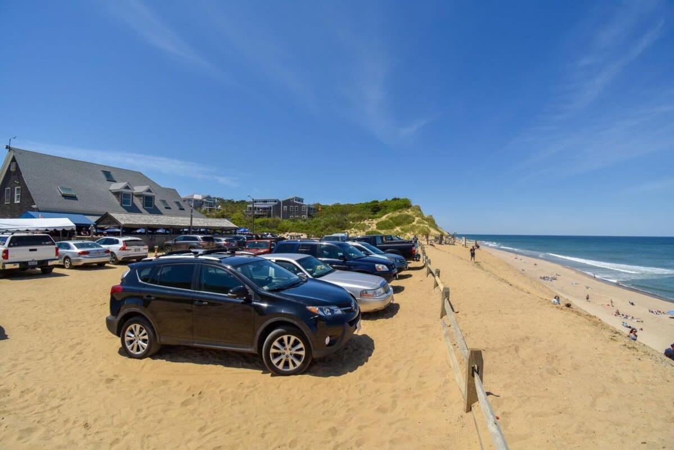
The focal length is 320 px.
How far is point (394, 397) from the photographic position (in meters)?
4.47

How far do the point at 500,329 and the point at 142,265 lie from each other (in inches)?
298

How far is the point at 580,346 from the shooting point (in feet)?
20.4

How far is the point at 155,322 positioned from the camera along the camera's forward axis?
550 centimetres

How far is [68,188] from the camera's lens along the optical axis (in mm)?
31578

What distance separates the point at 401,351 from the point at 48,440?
5057 millimetres

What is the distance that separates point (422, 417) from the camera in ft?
13.1

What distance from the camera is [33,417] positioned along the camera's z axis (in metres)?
3.98

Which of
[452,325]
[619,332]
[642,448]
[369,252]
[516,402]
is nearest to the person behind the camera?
[642,448]

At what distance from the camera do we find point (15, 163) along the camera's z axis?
30531mm

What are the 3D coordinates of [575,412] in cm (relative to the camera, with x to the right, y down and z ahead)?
(300, 235, 407)

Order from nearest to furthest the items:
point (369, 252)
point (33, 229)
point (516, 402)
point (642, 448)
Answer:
point (642, 448), point (516, 402), point (369, 252), point (33, 229)

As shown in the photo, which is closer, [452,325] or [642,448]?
[642,448]

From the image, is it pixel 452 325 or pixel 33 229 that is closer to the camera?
pixel 452 325

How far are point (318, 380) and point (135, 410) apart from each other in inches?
95.0

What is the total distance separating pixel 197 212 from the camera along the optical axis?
43719 mm

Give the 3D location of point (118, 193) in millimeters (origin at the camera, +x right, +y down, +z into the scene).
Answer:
(-24213, -3450, 35750)

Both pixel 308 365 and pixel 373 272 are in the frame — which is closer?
pixel 308 365

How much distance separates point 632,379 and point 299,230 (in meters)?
55.5

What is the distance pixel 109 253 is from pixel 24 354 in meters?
13.4

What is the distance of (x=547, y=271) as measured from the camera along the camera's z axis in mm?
31375

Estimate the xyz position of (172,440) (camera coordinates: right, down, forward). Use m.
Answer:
(-1.82, 2.37, 3.56)

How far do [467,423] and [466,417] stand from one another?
0.33 ft
